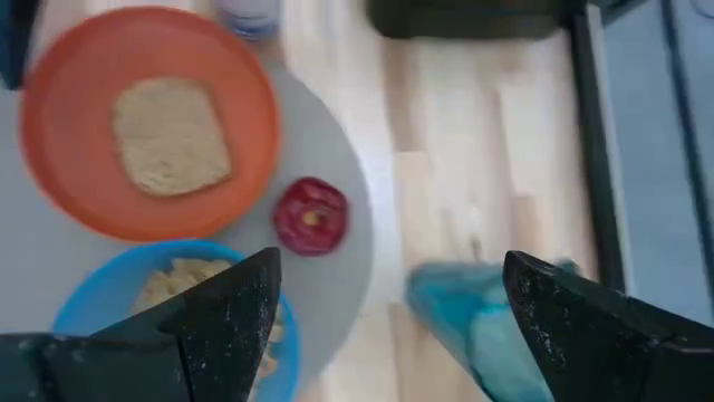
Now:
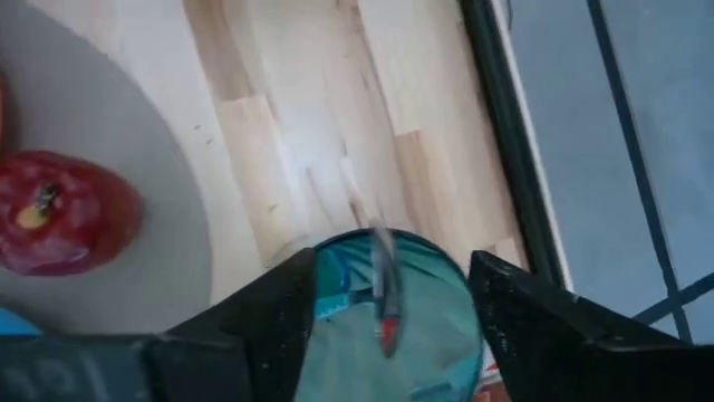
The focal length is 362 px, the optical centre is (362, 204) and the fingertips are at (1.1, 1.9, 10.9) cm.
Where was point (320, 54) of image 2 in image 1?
[468, 128]
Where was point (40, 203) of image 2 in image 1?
[319, 213]
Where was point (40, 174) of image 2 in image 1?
[319, 194]
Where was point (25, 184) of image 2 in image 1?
[312, 199]
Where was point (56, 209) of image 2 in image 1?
[325, 218]
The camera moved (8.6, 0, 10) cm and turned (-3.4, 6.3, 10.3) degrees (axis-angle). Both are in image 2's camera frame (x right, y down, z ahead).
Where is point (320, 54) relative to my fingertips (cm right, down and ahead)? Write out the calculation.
In image 1: (468, 128)
Lens distortion: small
Corrected for the turn = (468, 128) rotated by (3.4, -6.3, -10.3) degrees = (411, 93)
Parallax in x = 411 − 320 = 91 px
Pixels from centre = 411 − 362 = 49 px
Depth = (focal length × move right − pixels from centre × move ahead) ÷ parallax = (362 × 8.6 − 49 × 10) ÷ 91 = (3113.2 − 490) ÷ 91 = 2623.2 ÷ 91 = 28.8 cm
Right of the camera = (x − centre x) × depth ÷ focal length = (320 − 362) × 28.8 ÷ 362 = -3.3 cm
Down from the camera = (y − centre y) × depth ÷ focal length = (54 − 204) × 28.8 ÷ 362 = -11.9 cm
From the fingertips = (right, down, depth) − fingertips = (-3.3, -11.9, 28.8) − (1.1, 1.9, 10.9) = (-4.4, -13.8, 17.9) cm
Would the fingertips close on that exact spot? no
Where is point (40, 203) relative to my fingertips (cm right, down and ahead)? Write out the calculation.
In image 1: (319, 213)
Lens distortion: small
Corrected for the turn = (319, 213) rotated by (3.4, -6.3, -10.3) degrees = (279, 203)
Parallax in x = 279 − 40 = 239 px
Pixels from centre = 279 − 362 = -83 px
Depth = (focal length × move right − pixels from centre × move ahead) ÷ parallax = (362 × 8.6 − (-83) × 10) ÷ 239 = (3113.2 − (-830)) ÷ 239 = 3943.2 ÷ 239 = 16.5 cm
Right of the camera ≈ -14.9 cm
Down from the camera ≈ 0.0 cm
From the fingertips = (right, down, depth) − fingertips = (-14.9, 0.0, 16.5) − (1.1, 1.9, 10.9) = (-16.0, -1.9, 5.6) cm
Would the fingertips close on that exact spot? no
